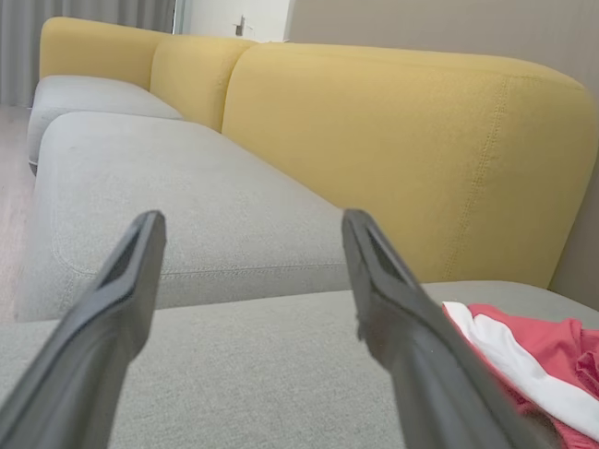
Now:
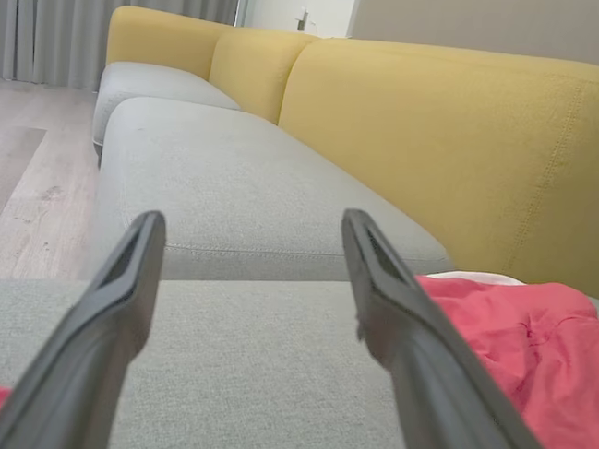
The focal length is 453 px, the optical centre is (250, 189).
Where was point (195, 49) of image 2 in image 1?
[133, 59]
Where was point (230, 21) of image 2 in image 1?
[168, 29]
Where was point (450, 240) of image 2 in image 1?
[395, 239]
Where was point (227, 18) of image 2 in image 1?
[165, 26]
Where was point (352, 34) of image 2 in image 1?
[289, 38]
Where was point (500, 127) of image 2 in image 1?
[434, 125]
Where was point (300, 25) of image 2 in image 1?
[238, 30]
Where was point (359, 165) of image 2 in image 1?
[303, 169]
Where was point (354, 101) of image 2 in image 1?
[294, 105]
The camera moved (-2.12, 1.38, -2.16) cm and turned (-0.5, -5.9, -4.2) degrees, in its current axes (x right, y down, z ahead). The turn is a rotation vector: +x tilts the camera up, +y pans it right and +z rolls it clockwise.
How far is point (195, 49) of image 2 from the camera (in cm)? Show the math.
In image 1: (133, 59)
Lens distortion: small
Corrected for the turn = (133, 59) rotated by (0.5, 5.9, 4.2) degrees = (191, 51)
Parallax in x = 191 - 195 = -4 px, too small to triangulate
Estimated depth ≈ 264.9 cm
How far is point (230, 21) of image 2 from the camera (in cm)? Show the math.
In image 1: (168, 29)
Lens distortion: small
Corrected for the turn = (168, 29) rotated by (0.5, 5.9, 4.2) degrees = (227, 23)
Parallax in x = 227 - 230 = -3 px, too small to triangulate
Estimated depth ≈ 349.6 cm
